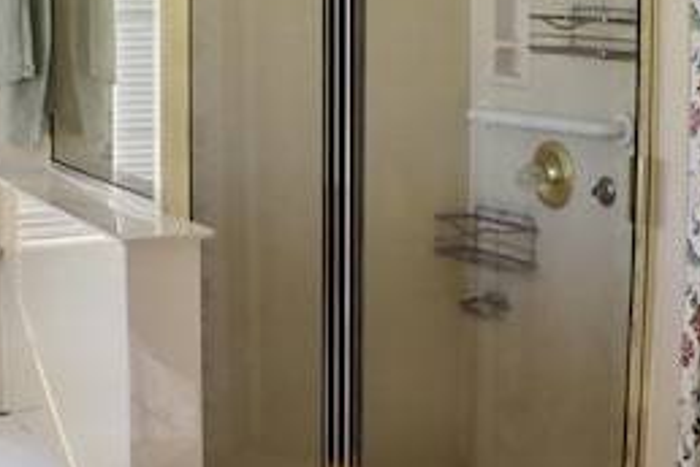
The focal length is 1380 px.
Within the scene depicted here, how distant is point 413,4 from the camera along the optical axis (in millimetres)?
2994

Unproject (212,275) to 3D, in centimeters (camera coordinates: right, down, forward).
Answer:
(-29, 9, 288)

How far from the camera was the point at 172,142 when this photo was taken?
2726 millimetres

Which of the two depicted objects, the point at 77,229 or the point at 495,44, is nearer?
the point at 77,229

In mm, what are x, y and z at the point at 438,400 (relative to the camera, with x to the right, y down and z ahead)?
(200, 378, 3176)

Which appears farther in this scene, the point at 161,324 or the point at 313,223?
the point at 313,223

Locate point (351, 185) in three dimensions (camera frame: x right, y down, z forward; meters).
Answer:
(0.00, -0.10, 2.93)

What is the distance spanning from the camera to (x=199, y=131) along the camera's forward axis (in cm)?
276

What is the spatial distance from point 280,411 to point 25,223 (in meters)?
0.67

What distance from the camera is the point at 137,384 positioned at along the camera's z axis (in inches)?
95.2

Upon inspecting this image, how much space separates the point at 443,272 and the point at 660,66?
0.69 meters

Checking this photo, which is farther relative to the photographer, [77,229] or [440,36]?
[440,36]

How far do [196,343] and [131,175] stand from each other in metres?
0.52

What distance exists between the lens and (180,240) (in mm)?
2394

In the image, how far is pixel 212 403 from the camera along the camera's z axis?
9.55 ft

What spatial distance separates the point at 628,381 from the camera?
3.28 metres

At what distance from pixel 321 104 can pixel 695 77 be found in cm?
87

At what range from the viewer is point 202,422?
106 inches

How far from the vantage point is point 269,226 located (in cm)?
287

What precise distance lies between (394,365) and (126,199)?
719 millimetres

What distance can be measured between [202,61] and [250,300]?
1.72ft
